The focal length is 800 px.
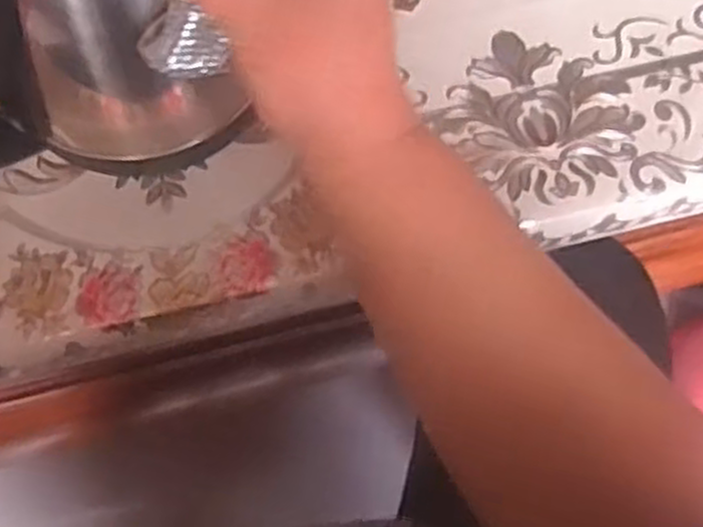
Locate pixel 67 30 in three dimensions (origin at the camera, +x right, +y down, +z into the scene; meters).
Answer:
(-0.131, -0.107, 0.357)

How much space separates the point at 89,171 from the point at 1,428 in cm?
26.5

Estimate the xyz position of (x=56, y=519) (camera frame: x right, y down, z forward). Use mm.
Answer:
(-383, 330, 1014)

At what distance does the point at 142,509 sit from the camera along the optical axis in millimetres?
962

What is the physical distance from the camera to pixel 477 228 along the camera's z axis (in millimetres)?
294

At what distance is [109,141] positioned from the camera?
415mm

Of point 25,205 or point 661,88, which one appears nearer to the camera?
point 25,205

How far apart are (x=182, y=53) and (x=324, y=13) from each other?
0.068m

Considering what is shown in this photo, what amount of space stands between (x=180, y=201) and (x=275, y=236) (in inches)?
2.20

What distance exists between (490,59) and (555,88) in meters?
0.040

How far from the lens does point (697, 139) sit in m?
0.456

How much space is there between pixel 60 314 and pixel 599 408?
261 mm

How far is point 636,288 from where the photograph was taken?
0.538 metres

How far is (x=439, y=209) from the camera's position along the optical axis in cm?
29.3

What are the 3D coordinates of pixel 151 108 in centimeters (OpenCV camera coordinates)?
(-10.5, -8.1, 41.1)

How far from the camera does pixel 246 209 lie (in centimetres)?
42.6

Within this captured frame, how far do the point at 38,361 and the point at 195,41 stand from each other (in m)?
0.192

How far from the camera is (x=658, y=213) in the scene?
0.465 meters

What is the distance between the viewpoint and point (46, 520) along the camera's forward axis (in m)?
1.016
